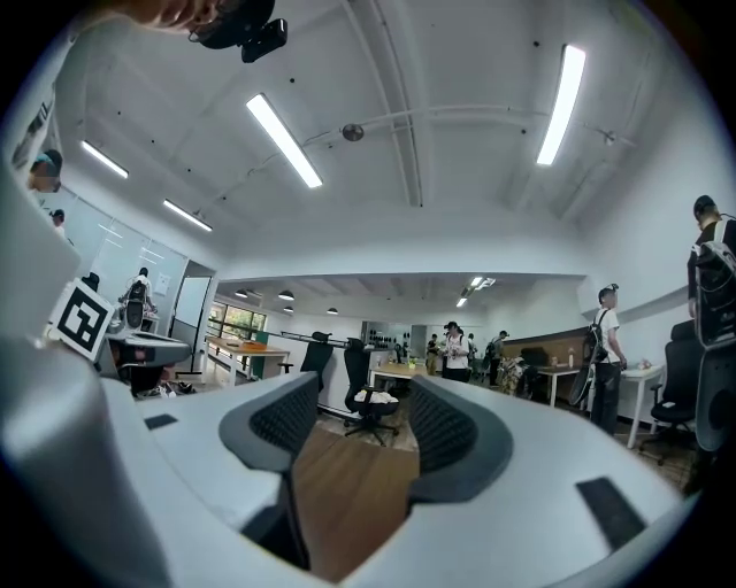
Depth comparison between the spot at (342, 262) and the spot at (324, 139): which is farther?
spot at (342, 262)
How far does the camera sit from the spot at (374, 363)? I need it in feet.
8.0
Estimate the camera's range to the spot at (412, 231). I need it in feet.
8.7
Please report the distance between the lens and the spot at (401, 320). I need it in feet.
17.8
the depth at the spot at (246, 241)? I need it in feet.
14.0
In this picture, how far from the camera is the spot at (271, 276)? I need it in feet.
11.2
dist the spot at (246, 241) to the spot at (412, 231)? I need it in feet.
14.5
